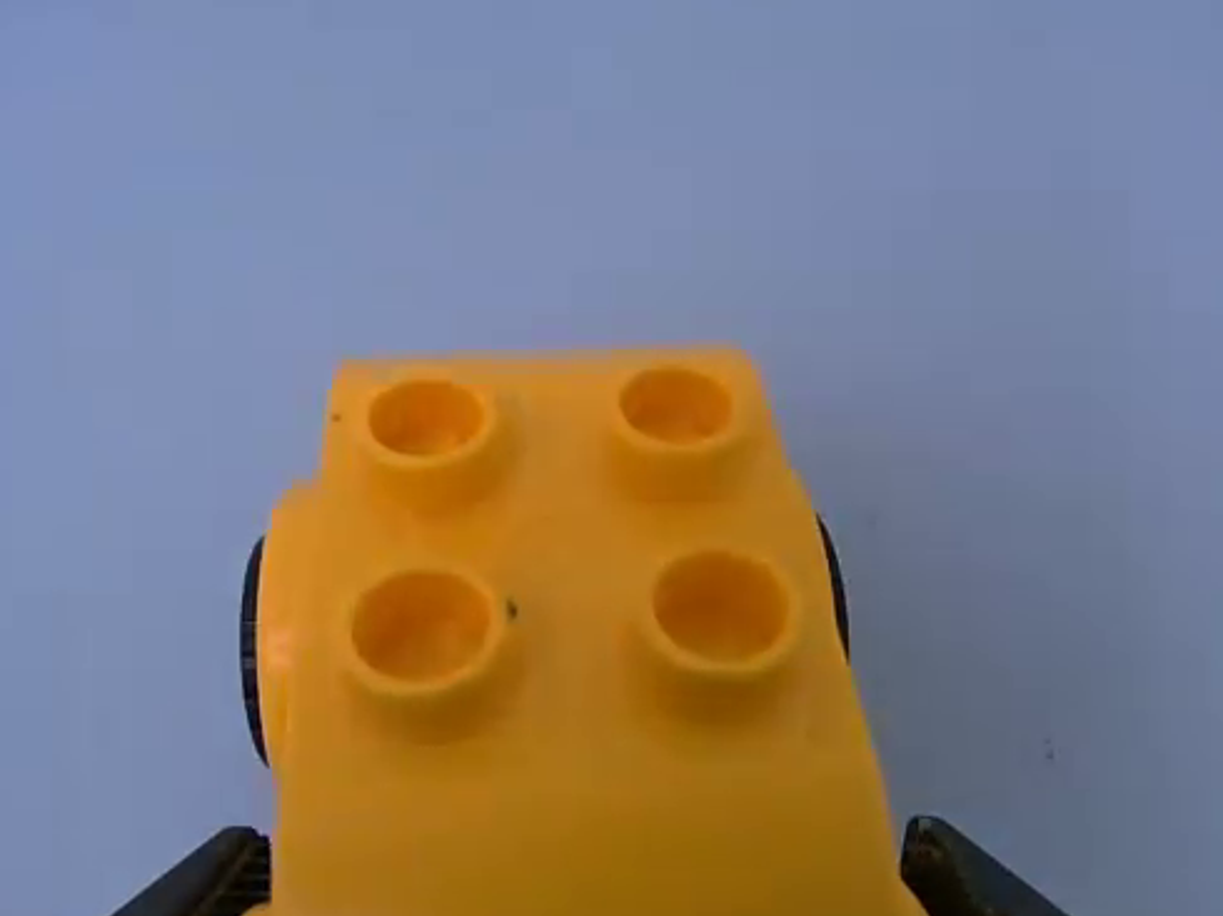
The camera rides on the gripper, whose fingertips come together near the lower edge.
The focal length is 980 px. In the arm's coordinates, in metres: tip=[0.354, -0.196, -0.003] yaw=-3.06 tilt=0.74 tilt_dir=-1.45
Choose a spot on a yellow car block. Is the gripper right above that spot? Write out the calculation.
Yellow car block: at (572, 662)
Where the gripper would land: (581, 879)
Error right in the image: about 0.000 m
Error up in the image: about 0.015 m
Image right, in the arm's axes = (cos(yaw), sin(yaw)) = (cos(-3.06), sin(-3.06)) = (-0.997, -0.082)
Image up, in the arm's axes = (-sin(yaw), cos(yaw)) = (0.082, -0.997)
Move = error right * image right + error up * image up = 0.000 * (-0.997, -0.082) + 0.015 * (0.082, -0.997) = (0.001, -0.015) m
Goal = tip + move = (0.354, -0.196) + (0.001, -0.015) = (0.355, -0.211) m
Distance to move = sqrt(0.001^2 + (-0.015)^2) = 0.015 m
Lined up (within 0.02 m)? 0.015 < 0.02, so yes
